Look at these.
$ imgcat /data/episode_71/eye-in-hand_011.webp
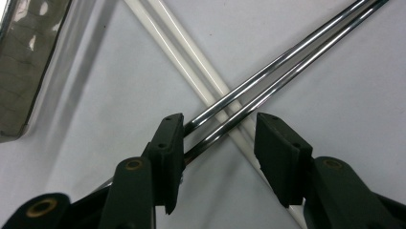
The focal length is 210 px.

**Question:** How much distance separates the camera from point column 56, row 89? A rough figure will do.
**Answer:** Around 0.13 metres.

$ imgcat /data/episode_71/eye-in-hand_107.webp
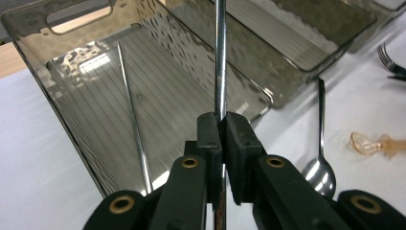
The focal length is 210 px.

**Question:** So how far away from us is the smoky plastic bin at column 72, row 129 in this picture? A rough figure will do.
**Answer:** 0.17 metres from the camera.

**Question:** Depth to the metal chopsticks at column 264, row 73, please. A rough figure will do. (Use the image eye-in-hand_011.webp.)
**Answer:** The metal chopsticks at column 264, row 73 sits about 0.11 metres away.

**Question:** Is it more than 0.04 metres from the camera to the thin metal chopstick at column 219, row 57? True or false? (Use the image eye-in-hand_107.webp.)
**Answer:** True

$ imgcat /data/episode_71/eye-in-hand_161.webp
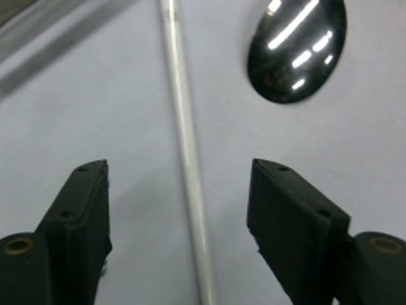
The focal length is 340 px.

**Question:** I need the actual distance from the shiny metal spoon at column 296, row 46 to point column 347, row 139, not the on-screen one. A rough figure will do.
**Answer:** The distance is about 0.05 metres.

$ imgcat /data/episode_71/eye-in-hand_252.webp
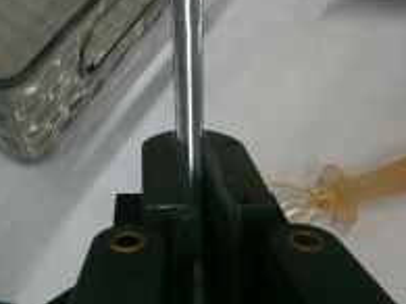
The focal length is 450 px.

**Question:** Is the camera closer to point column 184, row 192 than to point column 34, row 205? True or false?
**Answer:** True

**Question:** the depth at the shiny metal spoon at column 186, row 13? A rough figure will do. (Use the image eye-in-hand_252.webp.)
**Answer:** Around 0.10 metres.

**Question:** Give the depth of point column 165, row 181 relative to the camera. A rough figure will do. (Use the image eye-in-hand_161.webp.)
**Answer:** Looks like 0.14 metres.

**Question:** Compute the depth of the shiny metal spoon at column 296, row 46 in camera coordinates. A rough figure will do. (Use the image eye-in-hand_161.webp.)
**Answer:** 0.15 metres or so.

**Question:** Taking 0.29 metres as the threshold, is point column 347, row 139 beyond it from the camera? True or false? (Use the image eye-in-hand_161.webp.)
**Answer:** False

